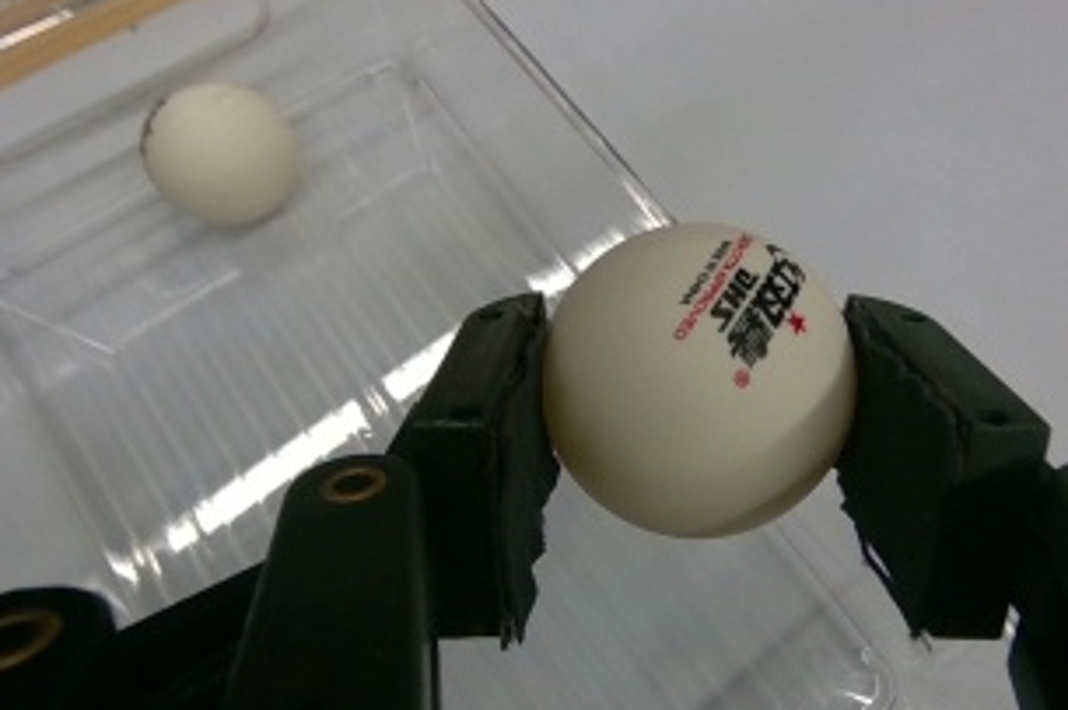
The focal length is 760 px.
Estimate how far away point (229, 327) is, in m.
0.22
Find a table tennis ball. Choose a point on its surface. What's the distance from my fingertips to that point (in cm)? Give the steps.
Where the fingertips would meet: at (692, 376), depth ≈ 11.2 cm
Table tennis ball: at (698, 375), depth ≈ 8.7 cm
Ahead = object depth - fingertip depth = 8.7 - 11.2 = -2.5 cm
Right of the fingertips ≈ -0.2 cm
Down from the fingertips ≈ -0.2 cm
Straight-line distance = √(ahead² + right² + down²) = √((-2.5)² + (-0.2)² + (-0.2)²) = 2.5 cm
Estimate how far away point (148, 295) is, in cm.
22.6
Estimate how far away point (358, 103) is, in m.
0.25
